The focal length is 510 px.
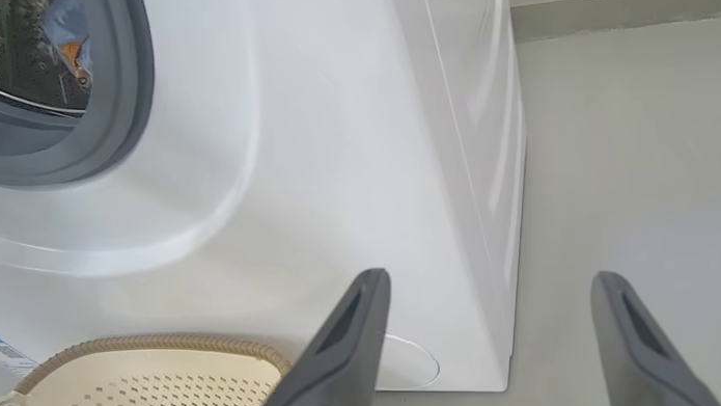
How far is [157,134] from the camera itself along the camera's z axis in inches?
13.33

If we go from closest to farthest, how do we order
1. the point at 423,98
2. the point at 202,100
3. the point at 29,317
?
the point at 423,98, the point at 202,100, the point at 29,317

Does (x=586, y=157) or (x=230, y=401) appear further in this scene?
(x=586, y=157)

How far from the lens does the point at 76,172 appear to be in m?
0.386

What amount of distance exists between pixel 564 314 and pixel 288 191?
0.321 metres

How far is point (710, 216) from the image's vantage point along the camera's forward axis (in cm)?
50.4

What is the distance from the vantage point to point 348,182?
0.968 ft

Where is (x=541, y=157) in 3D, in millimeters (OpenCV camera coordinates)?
(250, -64, 677)

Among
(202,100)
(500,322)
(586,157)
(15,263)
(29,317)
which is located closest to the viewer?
(202,100)

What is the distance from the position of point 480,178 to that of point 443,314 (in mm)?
102

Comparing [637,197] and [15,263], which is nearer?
[15,263]

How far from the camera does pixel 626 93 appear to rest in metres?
0.724

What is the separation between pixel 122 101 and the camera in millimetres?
320

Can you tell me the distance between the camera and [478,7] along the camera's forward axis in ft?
1.266

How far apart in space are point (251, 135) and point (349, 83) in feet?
0.252

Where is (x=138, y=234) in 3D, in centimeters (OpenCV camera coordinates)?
(-16.0, 2.3, 41.5)

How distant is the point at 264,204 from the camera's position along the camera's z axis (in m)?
0.328

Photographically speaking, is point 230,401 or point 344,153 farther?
point 230,401

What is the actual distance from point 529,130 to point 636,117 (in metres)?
0.157

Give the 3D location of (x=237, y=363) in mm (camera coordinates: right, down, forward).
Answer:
(-100, 134, 452)

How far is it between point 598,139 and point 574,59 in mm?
245

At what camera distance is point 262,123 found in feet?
0.930

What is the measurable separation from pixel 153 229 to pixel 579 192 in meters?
0.465
